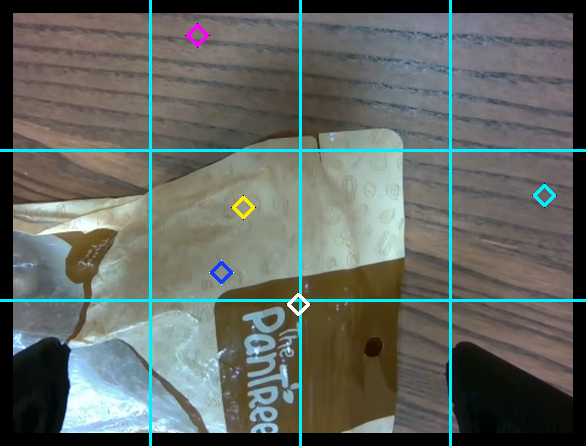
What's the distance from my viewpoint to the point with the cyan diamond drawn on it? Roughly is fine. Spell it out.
one hundred thirty-two millimetres
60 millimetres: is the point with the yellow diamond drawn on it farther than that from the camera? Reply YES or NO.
YES
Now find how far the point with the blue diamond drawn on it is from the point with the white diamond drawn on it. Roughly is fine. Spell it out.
twenty-seven millimetres
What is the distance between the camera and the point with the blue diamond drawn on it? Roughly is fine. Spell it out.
one hundred eighteen millimetres
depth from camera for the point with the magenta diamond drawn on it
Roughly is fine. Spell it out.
one hundred twenty-seven millimetres
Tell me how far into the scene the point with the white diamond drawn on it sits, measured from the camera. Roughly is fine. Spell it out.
one hundred twenty-four millimetres
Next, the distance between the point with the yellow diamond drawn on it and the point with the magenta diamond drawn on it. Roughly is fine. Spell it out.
sixty-two millimetres
